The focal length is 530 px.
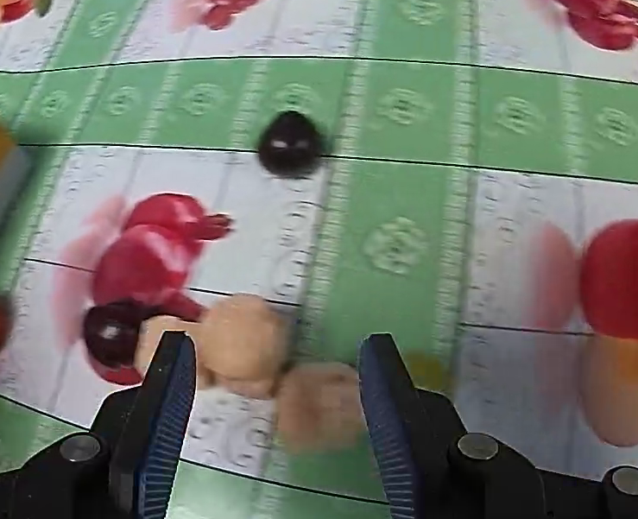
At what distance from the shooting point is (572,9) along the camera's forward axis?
244 mm

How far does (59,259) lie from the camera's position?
22.9 cm

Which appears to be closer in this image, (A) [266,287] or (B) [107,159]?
(A) [266,287]

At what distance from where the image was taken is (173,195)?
0.23 m

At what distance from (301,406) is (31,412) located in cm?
12.4

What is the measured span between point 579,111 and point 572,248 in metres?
0.07

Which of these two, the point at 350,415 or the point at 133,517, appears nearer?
the point at 133,517

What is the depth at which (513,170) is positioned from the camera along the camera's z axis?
0.698ft

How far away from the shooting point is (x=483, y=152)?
0.717 feet

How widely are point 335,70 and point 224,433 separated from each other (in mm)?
173

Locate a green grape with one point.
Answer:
(424, 365)

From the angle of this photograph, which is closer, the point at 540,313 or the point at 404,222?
the point at 540,313

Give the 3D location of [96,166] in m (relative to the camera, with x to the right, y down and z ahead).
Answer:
(-0.112, -0.046, 0.249)

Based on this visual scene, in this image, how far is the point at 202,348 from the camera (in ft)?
0.56

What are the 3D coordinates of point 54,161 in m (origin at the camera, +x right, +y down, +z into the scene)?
(-0.141, -0.051, 0.256)

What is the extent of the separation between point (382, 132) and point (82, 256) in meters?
0.15

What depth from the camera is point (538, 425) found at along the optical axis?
17.2 cm

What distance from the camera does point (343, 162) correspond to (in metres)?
0.23
